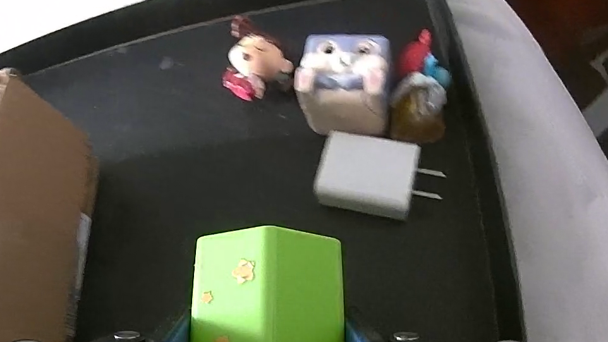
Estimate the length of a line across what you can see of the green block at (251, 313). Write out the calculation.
True size ≈ 4.2 cm
Opposite edges: (188, 318), (344, 308)
Apparent size = √((344 − 188)² + (318 − 308)²) = 156 px
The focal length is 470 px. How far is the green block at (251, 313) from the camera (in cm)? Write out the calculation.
Distance from the camera = focal length × true size / apparent size = 470 × 4.2 / 156 = 12.7 cm
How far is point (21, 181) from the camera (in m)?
0.194
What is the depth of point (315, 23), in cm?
27.8
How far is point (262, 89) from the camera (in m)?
0.256
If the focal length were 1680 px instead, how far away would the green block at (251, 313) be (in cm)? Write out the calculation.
Distance from the camera = focal length × true size / apparent size = 1680 × 4.2 / 156 = 45.2 cm
